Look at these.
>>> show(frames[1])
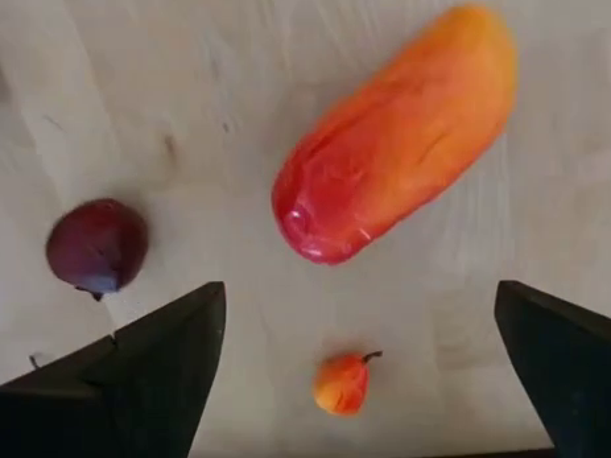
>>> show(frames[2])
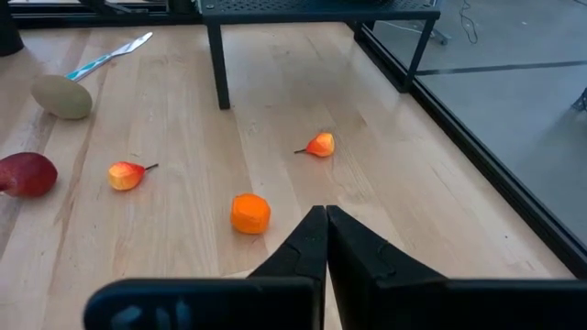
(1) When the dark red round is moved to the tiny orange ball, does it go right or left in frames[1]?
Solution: right
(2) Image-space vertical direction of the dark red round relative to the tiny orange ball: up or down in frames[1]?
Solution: up
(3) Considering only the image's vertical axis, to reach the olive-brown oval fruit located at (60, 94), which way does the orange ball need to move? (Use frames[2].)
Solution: up
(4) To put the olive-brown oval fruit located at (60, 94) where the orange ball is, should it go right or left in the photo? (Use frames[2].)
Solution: right
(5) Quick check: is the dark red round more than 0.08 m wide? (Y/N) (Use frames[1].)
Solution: N
